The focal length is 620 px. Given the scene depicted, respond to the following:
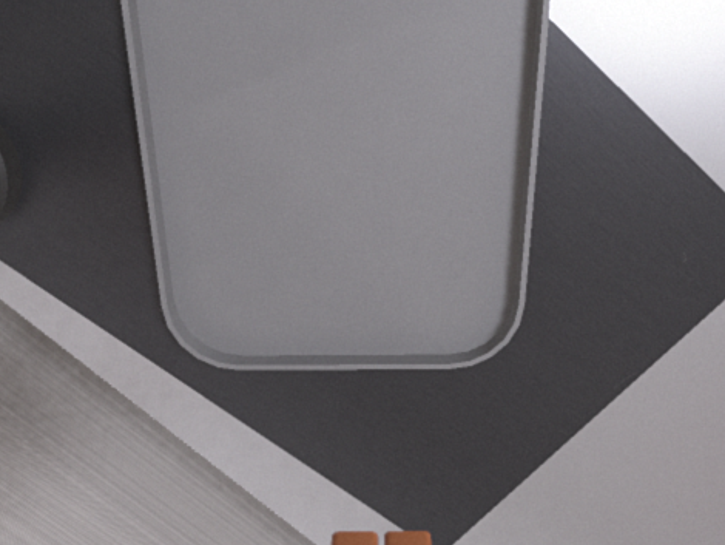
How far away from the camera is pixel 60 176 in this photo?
1.325 feet

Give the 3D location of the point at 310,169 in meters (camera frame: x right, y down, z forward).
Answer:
(-0.033, -0.066, 0.396)

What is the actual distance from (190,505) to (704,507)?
1.996 feet

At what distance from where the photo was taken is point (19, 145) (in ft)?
1.304

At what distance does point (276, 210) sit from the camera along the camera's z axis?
0.406 meters

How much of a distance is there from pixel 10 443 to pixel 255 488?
1.170ft

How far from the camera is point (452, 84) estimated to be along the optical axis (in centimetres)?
37.5

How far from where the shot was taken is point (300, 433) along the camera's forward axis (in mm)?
470

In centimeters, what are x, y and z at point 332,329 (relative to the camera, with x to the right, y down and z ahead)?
(-2.1, 4.0, 43.6)

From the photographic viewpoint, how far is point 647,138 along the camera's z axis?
0.387 meters

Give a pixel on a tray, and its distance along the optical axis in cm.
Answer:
[338,121], 38.5 cm

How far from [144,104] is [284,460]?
0.908ft

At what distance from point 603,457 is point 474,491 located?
4.08 inches

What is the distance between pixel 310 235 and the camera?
16.20 inches

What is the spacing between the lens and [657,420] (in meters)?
0.462
